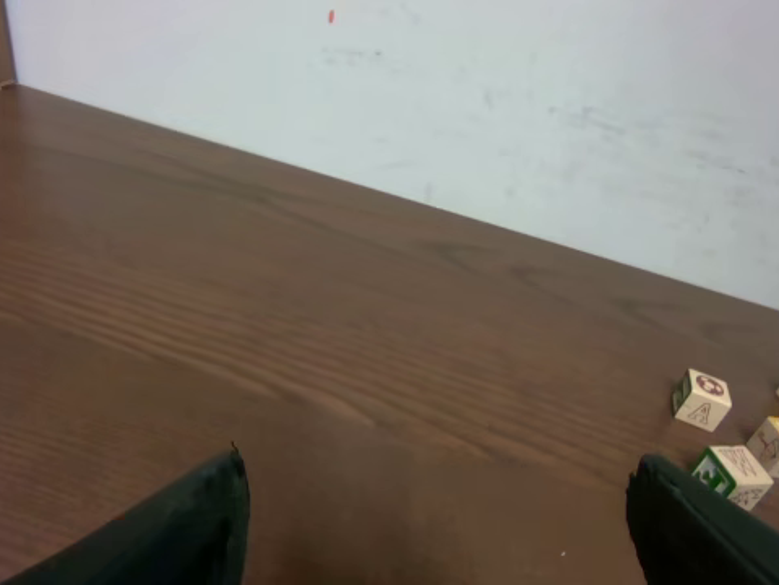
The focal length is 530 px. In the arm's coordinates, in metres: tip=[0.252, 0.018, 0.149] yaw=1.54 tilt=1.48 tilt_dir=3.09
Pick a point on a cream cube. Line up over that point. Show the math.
Cream cube: at (701, 403)
Spot straight below the gripper: below the picture
Error right in the picture ≈ 0.235 m
Error up in the picture ≈ 0.222 m
Picture right, in the arm's axes = (cos(yaw), sin(yaw)) = (cos(1.54), sin(1.54)) = (0.031, 1.000)
Picture up, in the arm's axes = (-sin(yaw), cos(yaw)) = (-1.000, 0.031)
Move = error right * picture right + error up * picture up = 0.235 * (0.031, 1.000) + 0.222 * (-1.000, 0.031) = (-0.215, 0.242) m
Target = tip + move = (0.252, 0.018) + (-0.215, 0.242) = (0.037, 0.260) m
Distance to move = sqrt((-0.215)^2 + 0.242^2) = 0.324 m
Lined up before moving (within 0.02 m)? 0.324 >= 0.02, so no
